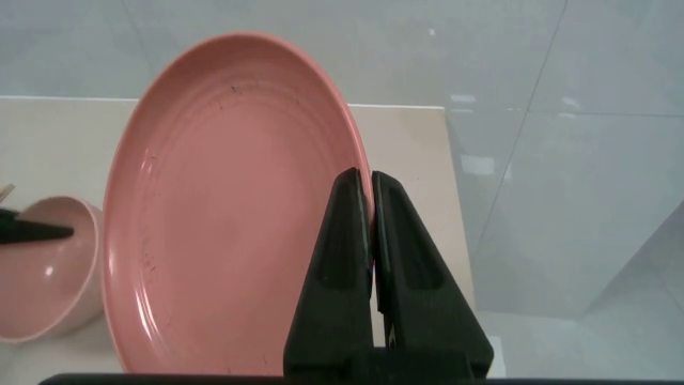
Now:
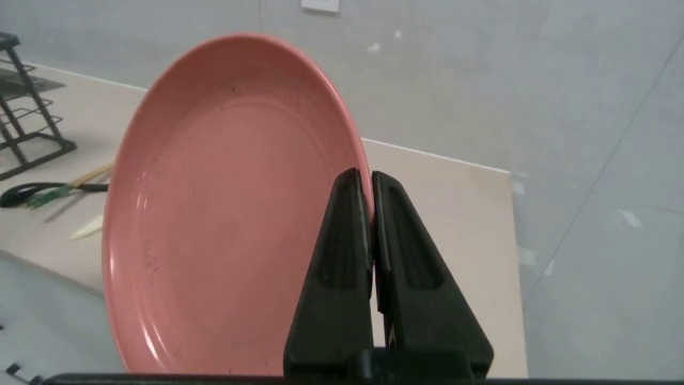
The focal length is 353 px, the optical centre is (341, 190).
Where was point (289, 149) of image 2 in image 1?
moved
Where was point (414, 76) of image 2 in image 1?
[308, 21]
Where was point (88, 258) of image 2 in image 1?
out of view
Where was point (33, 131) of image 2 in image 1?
out of view
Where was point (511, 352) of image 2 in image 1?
hidden
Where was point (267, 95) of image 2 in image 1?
moved
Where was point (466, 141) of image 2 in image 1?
[384, 83]
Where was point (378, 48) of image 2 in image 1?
out of view
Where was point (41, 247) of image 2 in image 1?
out of view
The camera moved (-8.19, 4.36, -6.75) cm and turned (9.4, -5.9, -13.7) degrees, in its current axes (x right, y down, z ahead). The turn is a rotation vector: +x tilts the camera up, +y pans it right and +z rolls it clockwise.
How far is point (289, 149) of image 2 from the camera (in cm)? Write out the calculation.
Match in image 1: it moved, so can't triangulate
Depth: about 15.8 cm
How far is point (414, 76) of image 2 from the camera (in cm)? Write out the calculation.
Match in image 1: (308, 21)
Lens distortion: small
Without the rotation = (308, 21) rotated by (-9.4, 5.9, 13.7) degrees = (377, 88)
Shift in x = 377 - 414 = -37 px
Pixels from centre = 377 - 341 = 36 px
Depth = (focal length * move right - pixels from centre * move ahead) / shift = (353 * (-8.19) - 36 * (-6.75)) / (-37) = (-2891.07 - (-243)) / (-37) = -2648.07 / (-37) = 71.6 cm
